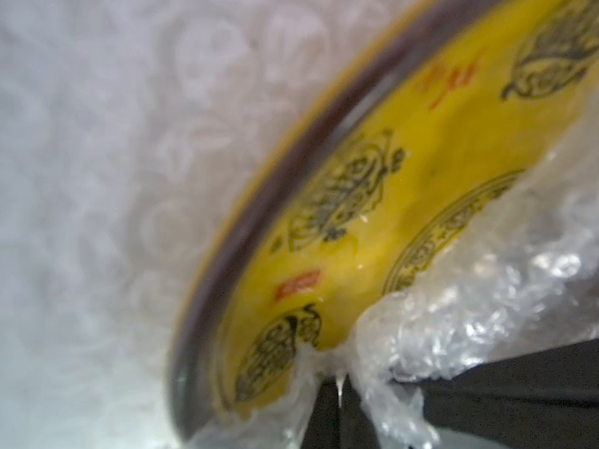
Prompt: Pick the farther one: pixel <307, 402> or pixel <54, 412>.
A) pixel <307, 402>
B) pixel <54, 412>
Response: A

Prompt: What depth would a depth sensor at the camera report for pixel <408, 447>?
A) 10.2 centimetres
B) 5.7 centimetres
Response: A

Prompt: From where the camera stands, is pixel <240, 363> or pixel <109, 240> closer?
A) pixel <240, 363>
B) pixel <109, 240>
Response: B

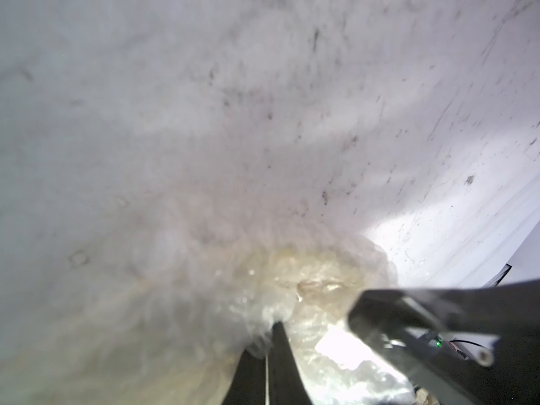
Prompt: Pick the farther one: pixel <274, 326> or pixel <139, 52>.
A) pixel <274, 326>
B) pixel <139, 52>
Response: A

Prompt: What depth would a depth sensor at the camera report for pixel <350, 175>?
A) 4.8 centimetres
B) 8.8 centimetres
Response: B

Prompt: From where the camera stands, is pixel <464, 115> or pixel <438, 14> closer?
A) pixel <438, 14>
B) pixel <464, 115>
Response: A

